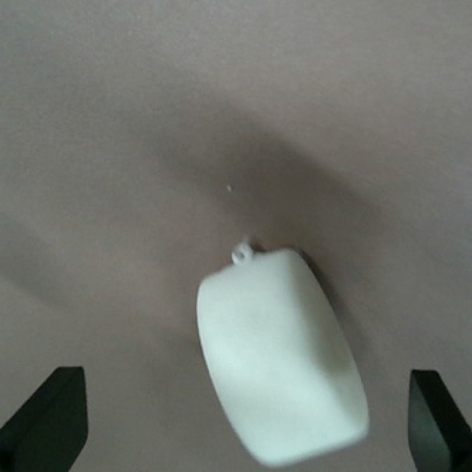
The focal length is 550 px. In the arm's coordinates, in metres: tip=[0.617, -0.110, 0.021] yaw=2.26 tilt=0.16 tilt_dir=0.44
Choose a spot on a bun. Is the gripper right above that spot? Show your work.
Bun: at (280, 357)
Spot straight below the gripper: (247, 402)
Gap right in the picture ≈ 0.011 m
Gap up in the picture ≈ 0.016 m
Picture right, in the arm's axes = (cos(yaw), sin(yaw)) = (cos(2.26), sin(2.26)) = (-0.636, 0.772)
Picture up, in the arm's axes = (-sin(yaw), cos(yaw)) = (-0.772, -0.636)
Move = gap right * picture right + gap up * picture up = 0.011 * (-0.636, 0.772) + 0.016 * (-0.772, -0.636) = (-0.019, -0.002) m
New position = tip + move = (0.617, -0.110) + (-0.019, -0.002) = (0.598, -0.112) m
Distance to move = sqrt((-0.019)^2 + (-0.002)^2) = 0.019 m
Lined up (within 0.02 m)? 0.019 < 0.02, so yes
